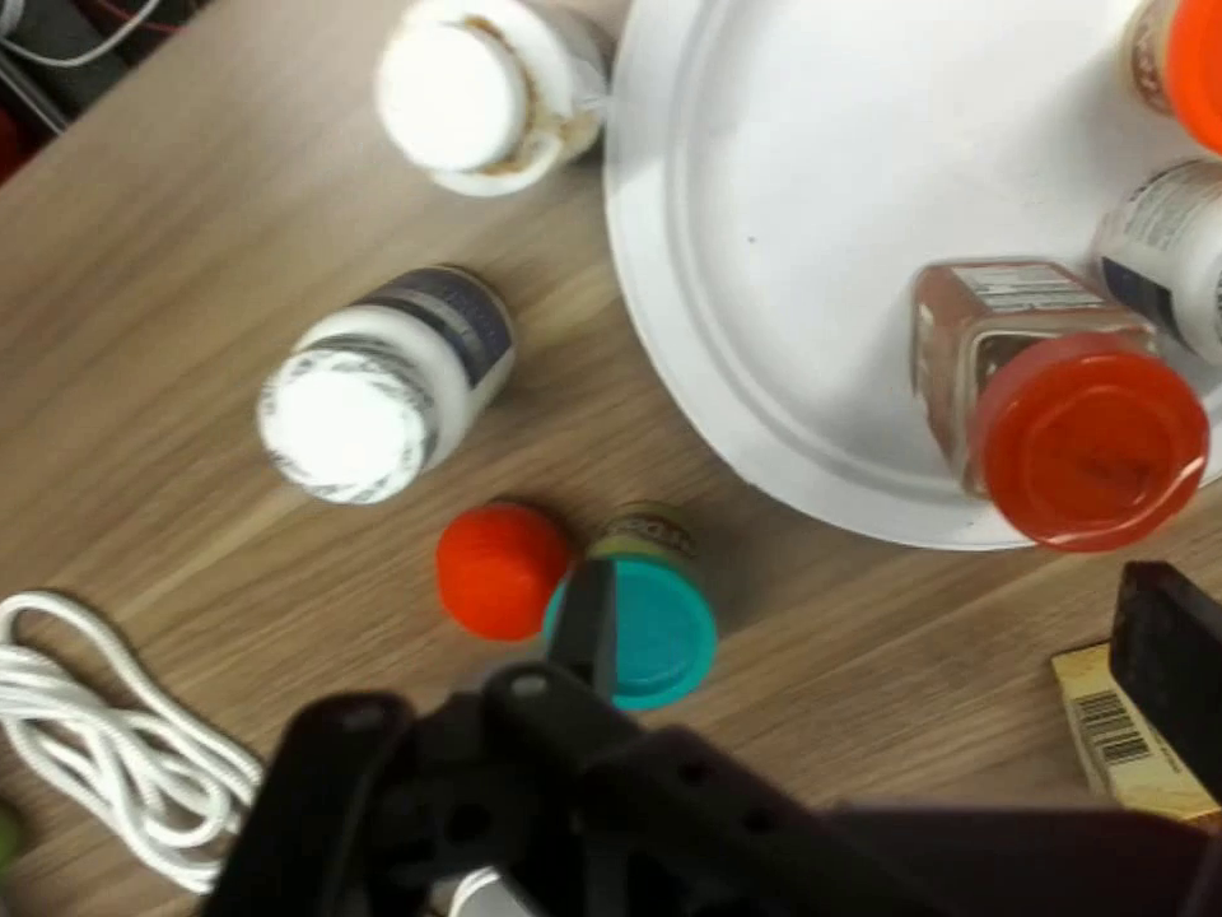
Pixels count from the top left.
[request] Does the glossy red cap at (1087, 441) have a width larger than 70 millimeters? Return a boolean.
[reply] false
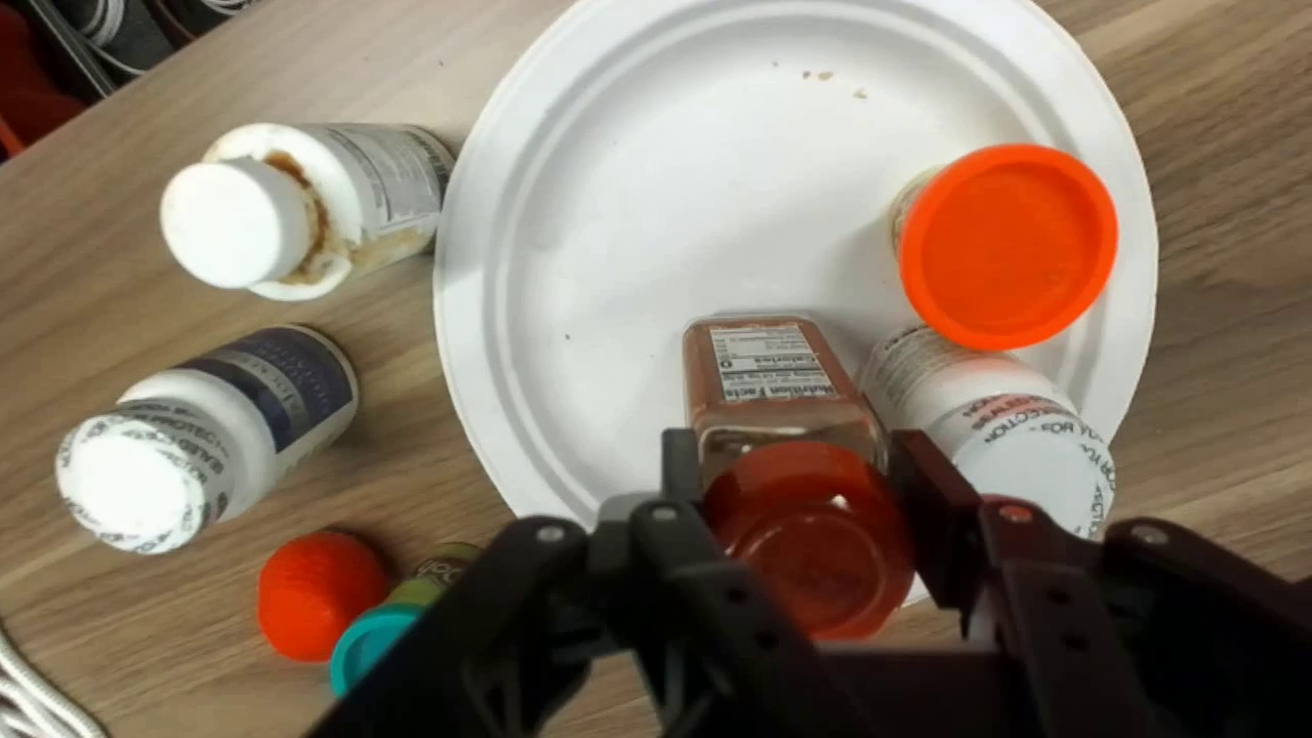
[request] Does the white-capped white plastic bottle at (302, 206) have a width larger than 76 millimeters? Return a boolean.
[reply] false
